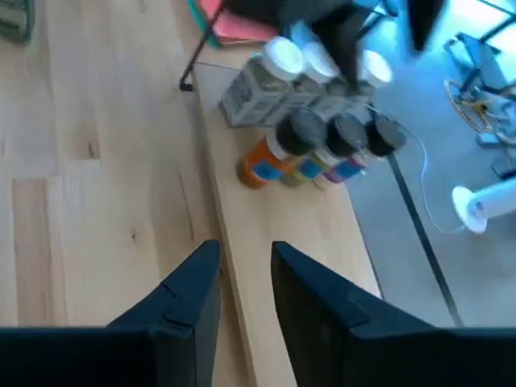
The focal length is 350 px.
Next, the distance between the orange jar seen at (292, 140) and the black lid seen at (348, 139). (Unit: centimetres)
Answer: about 6.5 cm
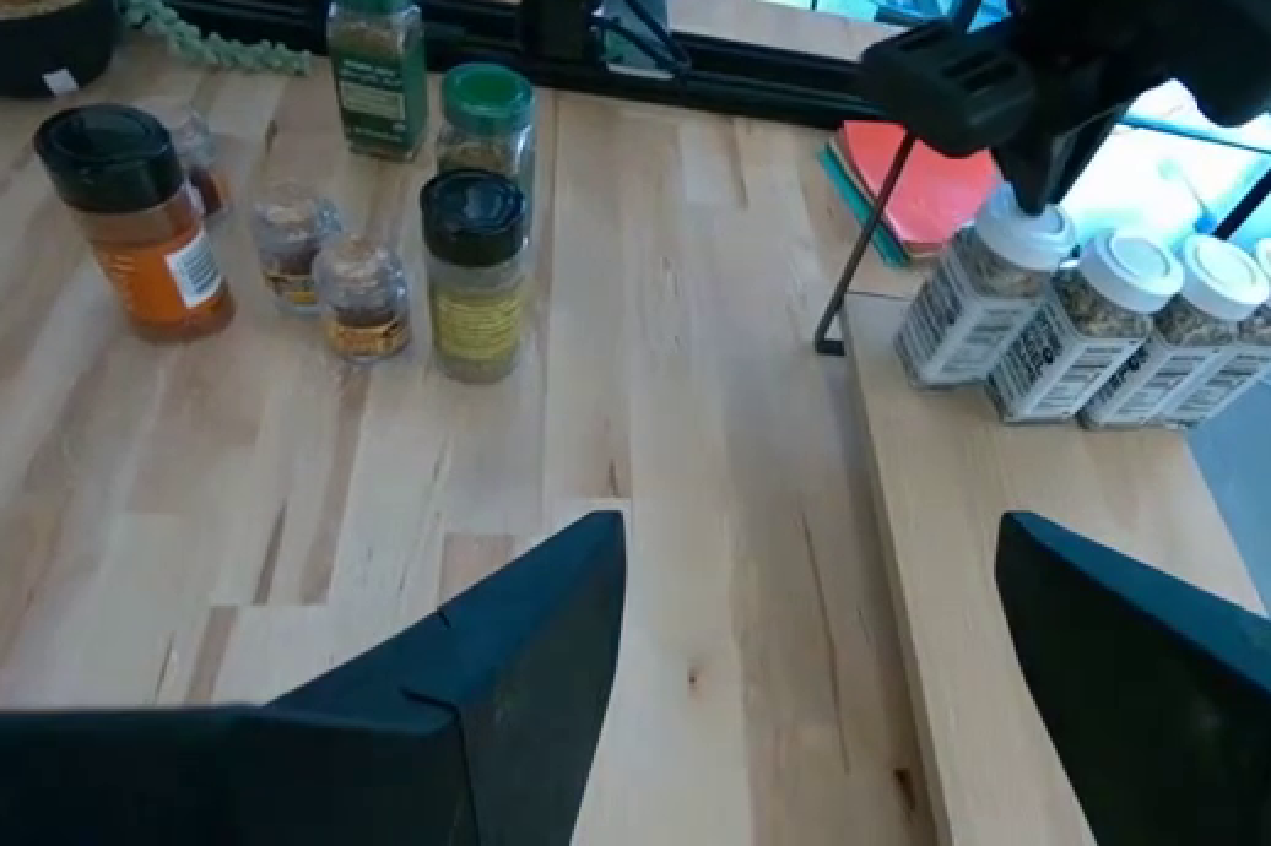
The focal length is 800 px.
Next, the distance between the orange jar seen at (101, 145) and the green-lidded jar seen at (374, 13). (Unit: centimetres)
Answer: about 16.7 cm
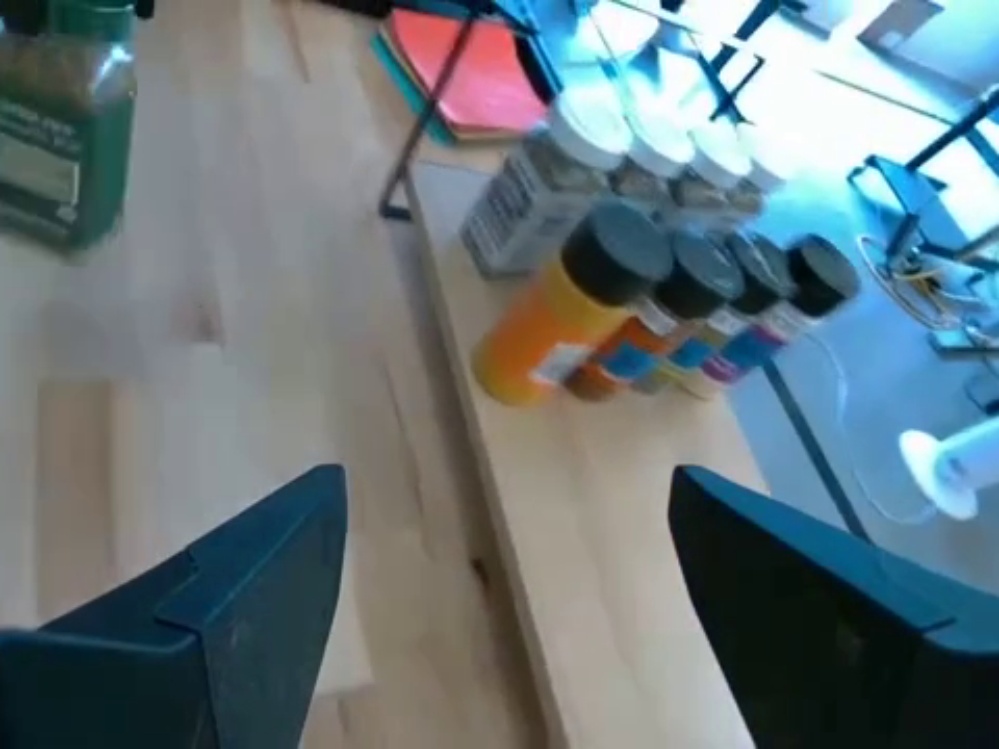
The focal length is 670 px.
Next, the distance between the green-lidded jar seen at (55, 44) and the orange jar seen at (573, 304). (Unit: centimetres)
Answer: about 21.7 cm
